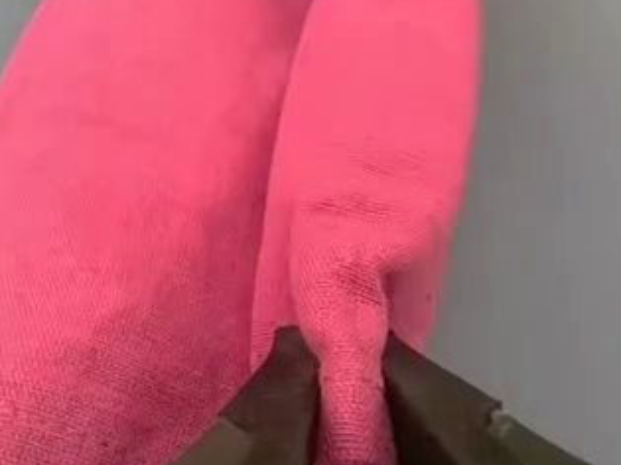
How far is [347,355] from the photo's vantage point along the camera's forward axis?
0.298ft

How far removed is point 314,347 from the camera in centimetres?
9.4

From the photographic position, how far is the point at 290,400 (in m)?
0.076

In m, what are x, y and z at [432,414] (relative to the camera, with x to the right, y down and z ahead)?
(0.014, 0.021, 0.073)

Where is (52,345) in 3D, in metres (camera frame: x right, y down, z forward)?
(-0.046, 0.020, 0.111)

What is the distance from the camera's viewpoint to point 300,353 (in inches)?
3.64

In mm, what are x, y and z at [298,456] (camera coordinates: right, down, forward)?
(-1, 23, 64)

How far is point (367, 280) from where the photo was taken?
0.101 m

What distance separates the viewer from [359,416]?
85mm

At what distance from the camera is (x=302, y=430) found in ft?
0.228

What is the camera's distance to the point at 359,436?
8.3 cm

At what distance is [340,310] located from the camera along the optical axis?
0.096 metres

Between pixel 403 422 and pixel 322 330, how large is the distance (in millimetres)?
21

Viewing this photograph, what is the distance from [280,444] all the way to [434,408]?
0.020 metres
